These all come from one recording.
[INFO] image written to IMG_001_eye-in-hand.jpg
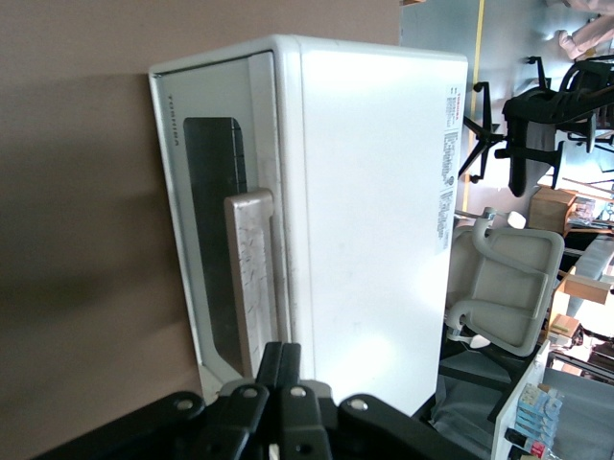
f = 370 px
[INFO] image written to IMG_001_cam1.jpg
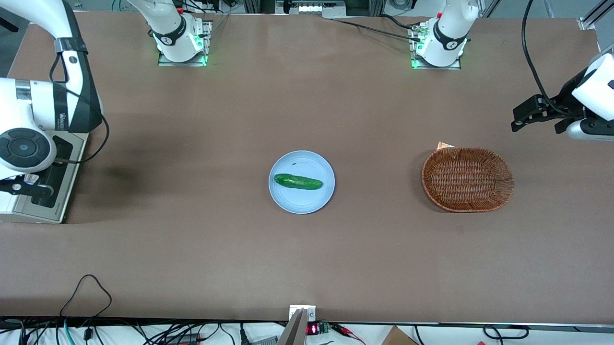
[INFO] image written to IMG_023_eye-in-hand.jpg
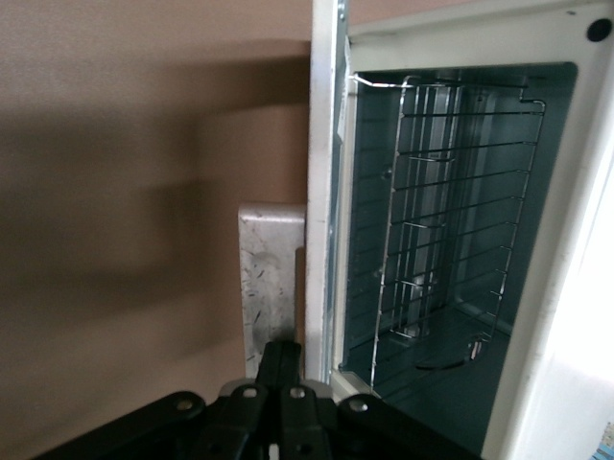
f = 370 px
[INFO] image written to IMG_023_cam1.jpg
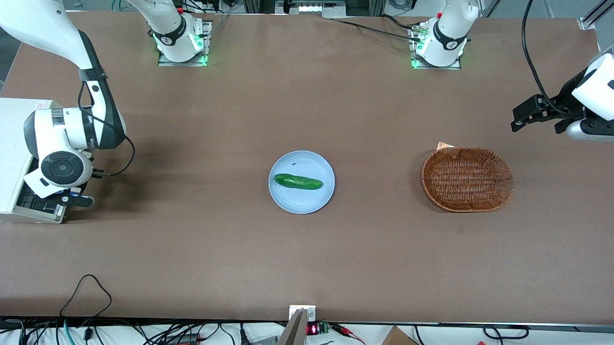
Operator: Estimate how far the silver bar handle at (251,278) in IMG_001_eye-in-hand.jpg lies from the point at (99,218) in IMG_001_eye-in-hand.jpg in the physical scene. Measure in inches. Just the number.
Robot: 8
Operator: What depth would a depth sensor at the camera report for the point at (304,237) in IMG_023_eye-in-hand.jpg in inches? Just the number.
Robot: 6
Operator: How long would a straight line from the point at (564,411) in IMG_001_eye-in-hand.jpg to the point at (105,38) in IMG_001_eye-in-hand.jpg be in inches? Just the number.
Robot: 108
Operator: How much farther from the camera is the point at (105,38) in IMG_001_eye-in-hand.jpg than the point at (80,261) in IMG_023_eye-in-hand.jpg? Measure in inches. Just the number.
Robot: 3
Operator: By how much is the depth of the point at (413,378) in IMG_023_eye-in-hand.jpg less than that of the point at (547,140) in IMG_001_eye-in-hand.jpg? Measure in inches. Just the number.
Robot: 74
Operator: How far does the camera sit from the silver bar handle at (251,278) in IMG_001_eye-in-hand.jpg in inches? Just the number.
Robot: 9
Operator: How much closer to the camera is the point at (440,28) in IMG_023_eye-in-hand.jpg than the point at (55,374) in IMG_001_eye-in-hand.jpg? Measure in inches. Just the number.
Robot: 6
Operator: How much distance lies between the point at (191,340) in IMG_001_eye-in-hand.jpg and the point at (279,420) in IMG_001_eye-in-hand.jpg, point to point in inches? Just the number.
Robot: 14
